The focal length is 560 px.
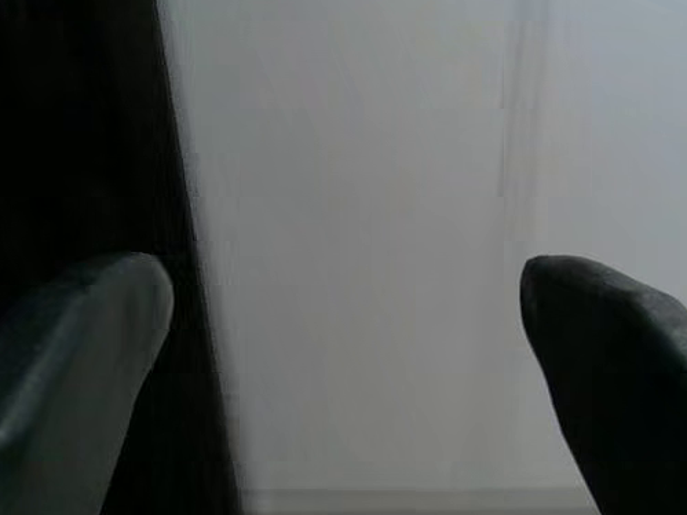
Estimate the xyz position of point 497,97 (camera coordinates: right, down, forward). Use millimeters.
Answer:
(163, -170, 594)

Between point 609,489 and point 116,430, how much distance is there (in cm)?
7.1

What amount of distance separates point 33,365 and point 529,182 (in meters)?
0.621

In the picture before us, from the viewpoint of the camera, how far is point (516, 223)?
25.32 inches

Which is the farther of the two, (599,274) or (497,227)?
(497,227)

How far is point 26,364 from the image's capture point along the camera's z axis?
0.062m

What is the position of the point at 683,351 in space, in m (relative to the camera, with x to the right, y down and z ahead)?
(0.039, 0.011, 0.065)

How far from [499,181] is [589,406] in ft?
1.874

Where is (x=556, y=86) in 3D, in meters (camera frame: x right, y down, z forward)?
(0.224, -0.180, 0.590)

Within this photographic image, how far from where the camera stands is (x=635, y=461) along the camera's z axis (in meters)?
0.074

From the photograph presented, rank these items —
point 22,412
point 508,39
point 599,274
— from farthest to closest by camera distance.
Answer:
point 508,39 → point 599,274 → point 22,412

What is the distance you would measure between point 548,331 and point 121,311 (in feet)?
0.224

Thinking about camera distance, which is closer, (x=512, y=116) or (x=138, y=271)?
(x=138, y=271)

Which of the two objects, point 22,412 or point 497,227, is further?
point 497,227

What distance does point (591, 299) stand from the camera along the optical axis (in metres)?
0.080

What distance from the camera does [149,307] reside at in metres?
0.092

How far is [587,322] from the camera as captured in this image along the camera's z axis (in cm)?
8.1

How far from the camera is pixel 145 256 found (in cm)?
9.5

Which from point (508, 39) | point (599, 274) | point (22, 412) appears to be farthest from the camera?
point (508, 39)

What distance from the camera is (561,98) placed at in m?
0.595

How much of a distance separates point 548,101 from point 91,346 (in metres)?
0.608

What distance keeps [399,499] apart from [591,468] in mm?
785

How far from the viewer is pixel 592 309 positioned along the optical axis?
0.261 feet
